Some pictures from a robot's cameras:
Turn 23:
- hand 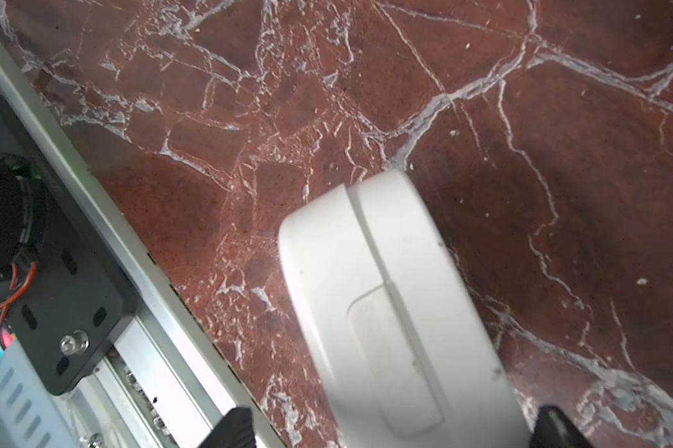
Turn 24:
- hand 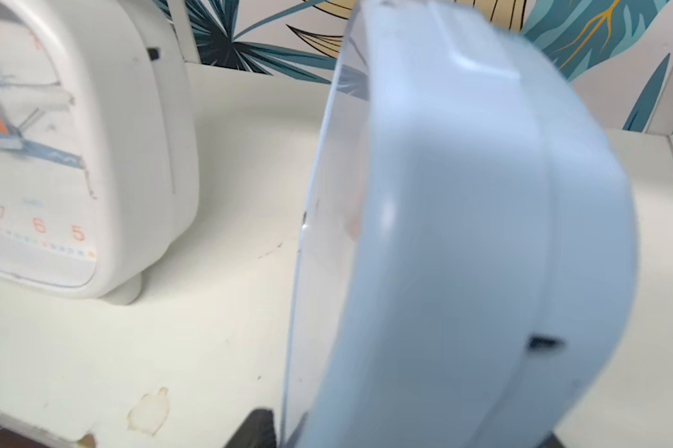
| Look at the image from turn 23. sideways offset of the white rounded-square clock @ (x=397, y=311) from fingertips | right by 0.1 cm |
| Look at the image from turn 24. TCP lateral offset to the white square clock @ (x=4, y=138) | left by 11.7 cm |
